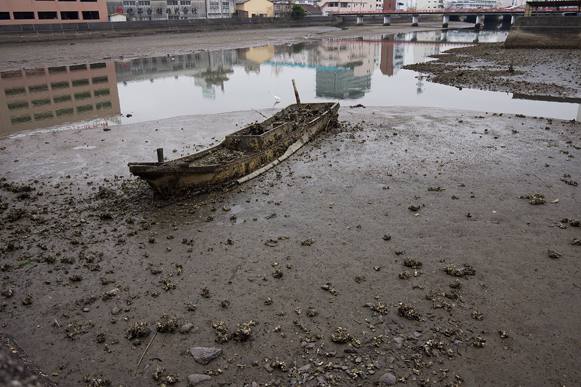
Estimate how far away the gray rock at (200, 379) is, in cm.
404.3
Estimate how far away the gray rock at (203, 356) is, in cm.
434.0
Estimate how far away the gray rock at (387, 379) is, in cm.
396.7
